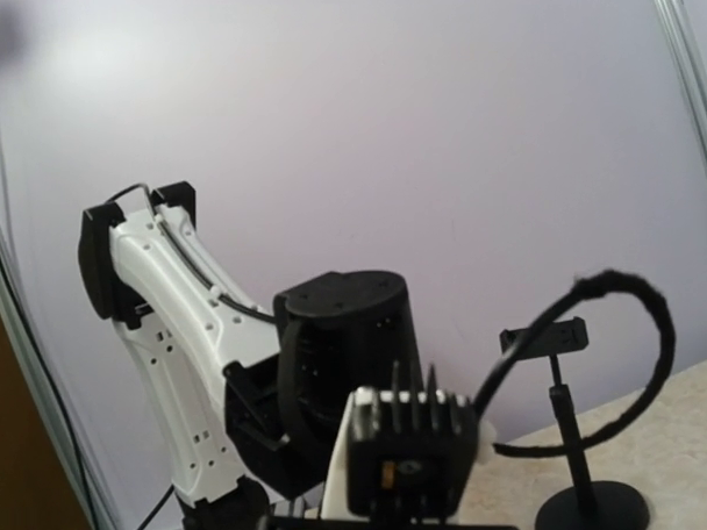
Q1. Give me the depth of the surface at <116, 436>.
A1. 0.794 metres

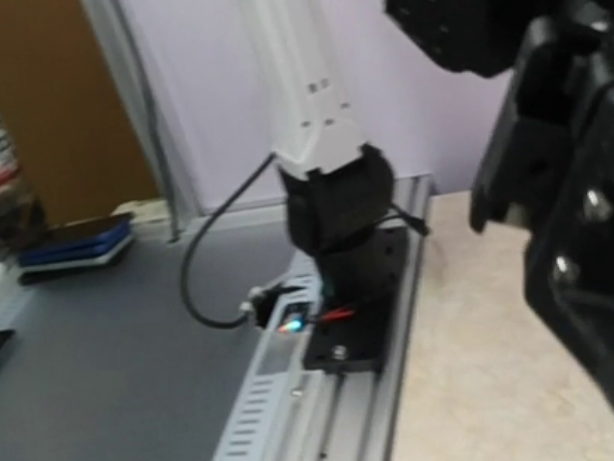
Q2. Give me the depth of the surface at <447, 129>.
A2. 0.804 metres

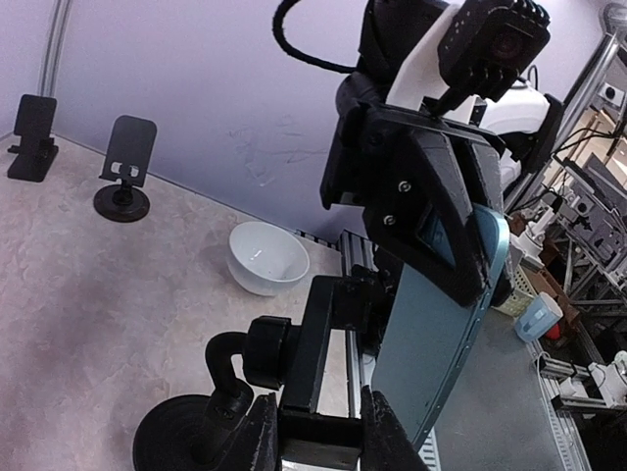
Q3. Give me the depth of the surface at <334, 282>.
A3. 0.132 metres

